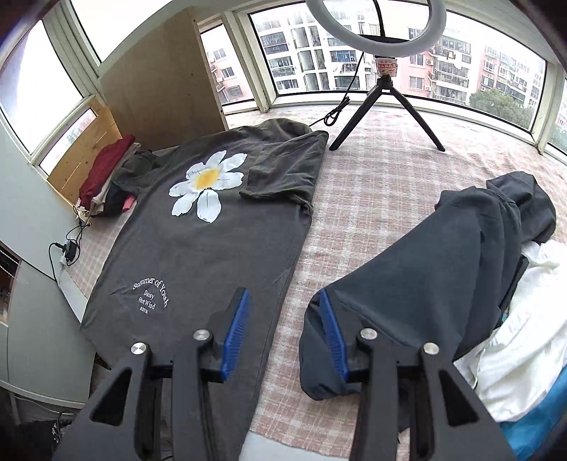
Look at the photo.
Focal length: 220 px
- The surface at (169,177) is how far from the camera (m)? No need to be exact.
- That's 0.49 meters.
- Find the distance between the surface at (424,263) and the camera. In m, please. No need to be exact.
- 0.19 meters, roughly.
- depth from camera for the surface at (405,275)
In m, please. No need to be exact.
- Its depth is about 0.20 meters.
